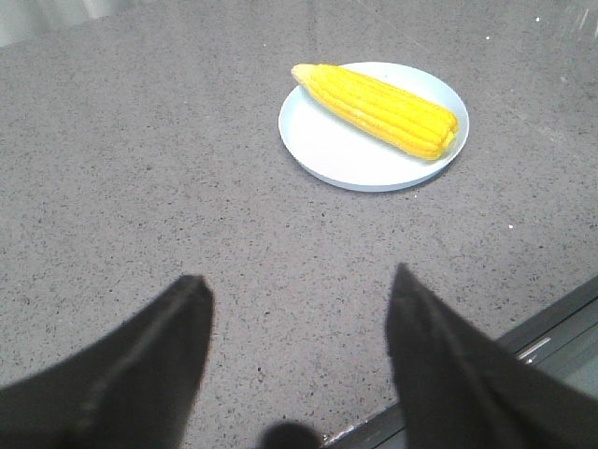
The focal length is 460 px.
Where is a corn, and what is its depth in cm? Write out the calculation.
Location: (416, 125)
Edges: (361, 129), (382, 82)
Size in pixels = sqrt((382 - 361)^2 + (129 - 82)^2) = 51 px
True size ≈ 4.8 cm
Depth = focal length * true size / size in pixels = 460 * 4.8 / 51 = 43.3 cm
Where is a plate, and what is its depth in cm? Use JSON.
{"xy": [341, 154], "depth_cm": 44.0}
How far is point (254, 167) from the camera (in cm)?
44.2
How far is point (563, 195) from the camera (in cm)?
39.6
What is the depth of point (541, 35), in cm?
54.9
